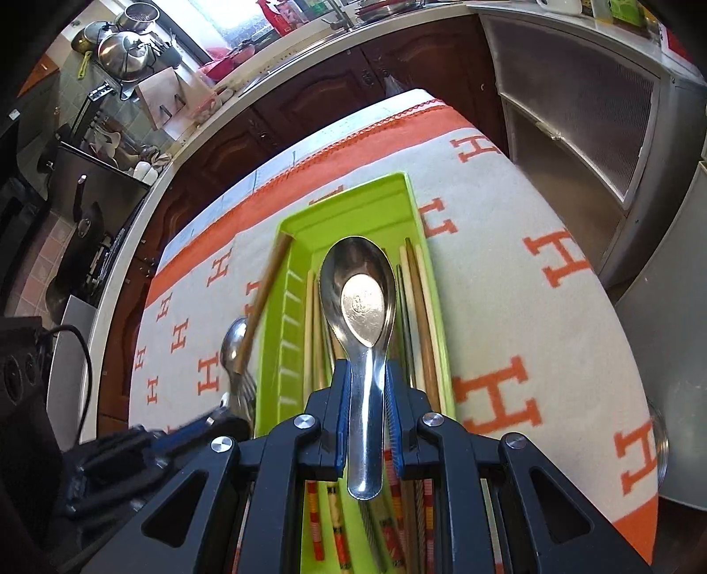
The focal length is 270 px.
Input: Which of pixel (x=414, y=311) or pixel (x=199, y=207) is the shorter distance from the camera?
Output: pixel (x=414, y=311)
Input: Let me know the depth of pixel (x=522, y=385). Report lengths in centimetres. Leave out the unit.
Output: 13.7
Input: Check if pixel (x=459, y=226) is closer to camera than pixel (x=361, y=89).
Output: Yes.
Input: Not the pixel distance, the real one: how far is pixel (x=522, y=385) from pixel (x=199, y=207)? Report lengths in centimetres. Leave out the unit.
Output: 103.4
